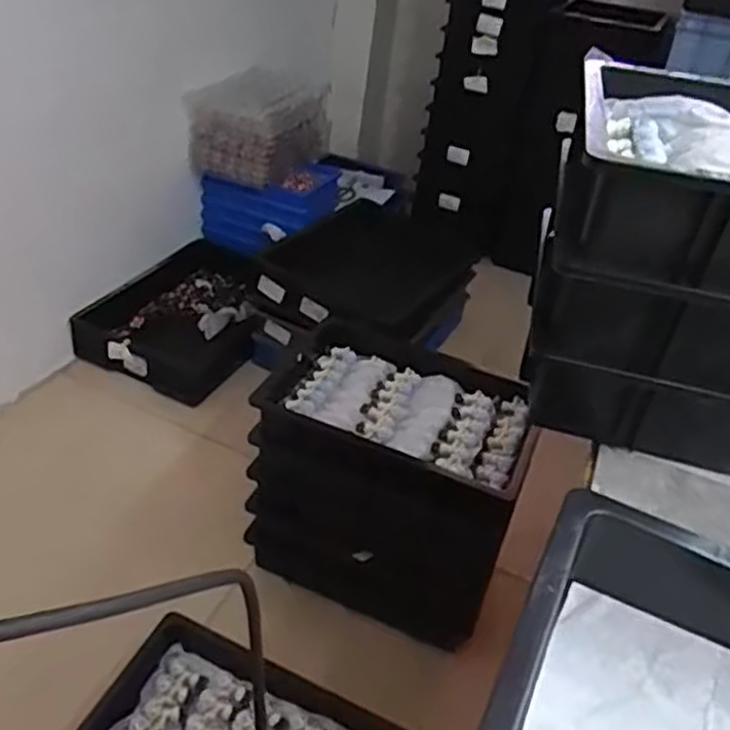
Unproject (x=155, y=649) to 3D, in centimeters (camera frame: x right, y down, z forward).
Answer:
(-33.6, 45.4, 115.5)

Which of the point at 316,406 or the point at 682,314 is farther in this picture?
the point at 316,406

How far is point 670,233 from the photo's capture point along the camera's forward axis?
54.7cm

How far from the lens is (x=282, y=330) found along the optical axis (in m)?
2.266

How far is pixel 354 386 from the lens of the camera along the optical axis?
1.409m

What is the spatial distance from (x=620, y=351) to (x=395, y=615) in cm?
86.5

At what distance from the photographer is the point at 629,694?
45.5cm

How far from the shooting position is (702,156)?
2.182 ft

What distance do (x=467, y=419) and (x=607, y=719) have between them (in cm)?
89.2

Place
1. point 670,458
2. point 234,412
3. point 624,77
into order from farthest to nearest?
point 234,412
point 624,77
point 670,458

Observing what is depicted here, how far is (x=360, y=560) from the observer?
1284 mm

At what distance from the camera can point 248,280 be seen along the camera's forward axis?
114.13 inches

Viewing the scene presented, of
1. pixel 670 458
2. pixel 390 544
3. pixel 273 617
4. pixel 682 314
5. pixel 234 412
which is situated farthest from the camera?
pixel 234 412

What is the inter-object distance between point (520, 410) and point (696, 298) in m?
0.816

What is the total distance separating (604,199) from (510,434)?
78.9cm

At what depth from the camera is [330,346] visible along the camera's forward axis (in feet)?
4.970

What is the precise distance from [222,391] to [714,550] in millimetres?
1812

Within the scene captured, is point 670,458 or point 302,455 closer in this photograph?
point 670,458

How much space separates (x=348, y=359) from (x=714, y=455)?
915mm

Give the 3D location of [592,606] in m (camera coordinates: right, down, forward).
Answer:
(0.146, 0.155, 0.484)

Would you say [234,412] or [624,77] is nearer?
[624,77]

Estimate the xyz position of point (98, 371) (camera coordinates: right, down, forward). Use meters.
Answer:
(-0.831, 0.020, 2.208)

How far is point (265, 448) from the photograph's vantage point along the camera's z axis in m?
1.345
